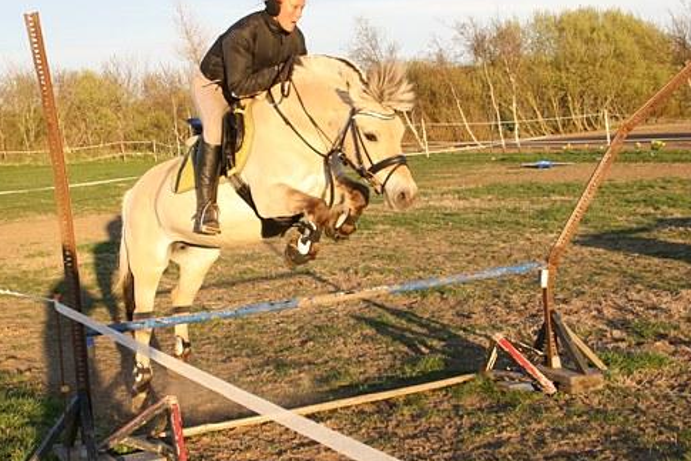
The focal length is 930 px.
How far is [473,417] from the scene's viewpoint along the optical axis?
6.63 m

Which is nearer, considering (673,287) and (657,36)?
(673,287)

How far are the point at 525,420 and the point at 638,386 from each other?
1138 millimetres

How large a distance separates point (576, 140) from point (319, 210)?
123 ft

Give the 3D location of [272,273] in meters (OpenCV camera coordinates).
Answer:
(-1.10, 0.64, 13.93)

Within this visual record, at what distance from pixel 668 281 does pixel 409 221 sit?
866 cm

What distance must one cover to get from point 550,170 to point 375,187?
23353mm

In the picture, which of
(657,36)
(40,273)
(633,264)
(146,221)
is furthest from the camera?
(657,36)

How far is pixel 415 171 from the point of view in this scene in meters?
32.6

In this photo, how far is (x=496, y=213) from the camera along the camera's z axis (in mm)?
19267

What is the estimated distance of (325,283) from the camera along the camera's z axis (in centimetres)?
1261

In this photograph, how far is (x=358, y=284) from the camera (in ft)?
40.3

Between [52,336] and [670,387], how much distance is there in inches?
260

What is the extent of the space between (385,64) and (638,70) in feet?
165

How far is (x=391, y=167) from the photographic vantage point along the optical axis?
20.2 ft

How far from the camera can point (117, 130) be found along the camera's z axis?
200 feet

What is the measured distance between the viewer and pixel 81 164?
53.8 m

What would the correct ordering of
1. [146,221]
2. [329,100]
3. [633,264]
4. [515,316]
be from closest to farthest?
[329,100]
[146,221]
[515,316]
[633,264]

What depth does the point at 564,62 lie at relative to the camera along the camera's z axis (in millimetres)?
53409

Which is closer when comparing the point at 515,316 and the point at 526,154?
the point at 515,316

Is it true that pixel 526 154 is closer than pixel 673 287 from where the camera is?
No

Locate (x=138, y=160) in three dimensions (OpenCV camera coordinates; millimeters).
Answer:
(-12255, -4144, 54271)

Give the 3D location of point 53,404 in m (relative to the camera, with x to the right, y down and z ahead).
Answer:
(-2.38, 1.42, 7.42)
